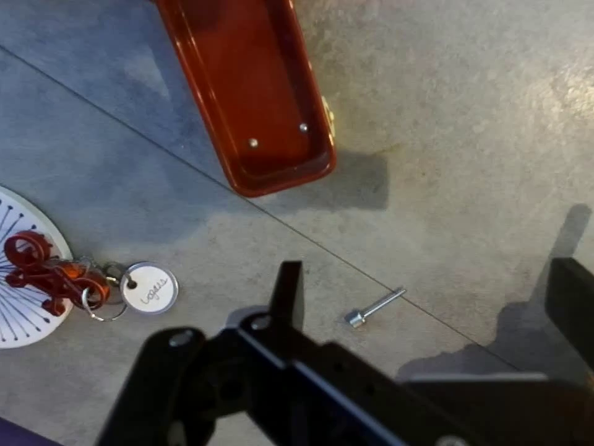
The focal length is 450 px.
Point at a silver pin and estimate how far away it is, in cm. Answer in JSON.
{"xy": [377, 306], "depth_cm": 27.1}
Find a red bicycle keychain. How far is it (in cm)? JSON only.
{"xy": [59, 275], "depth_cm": 24.6}
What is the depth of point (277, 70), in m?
0.198
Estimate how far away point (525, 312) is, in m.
0.272
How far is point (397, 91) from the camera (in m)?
0.226
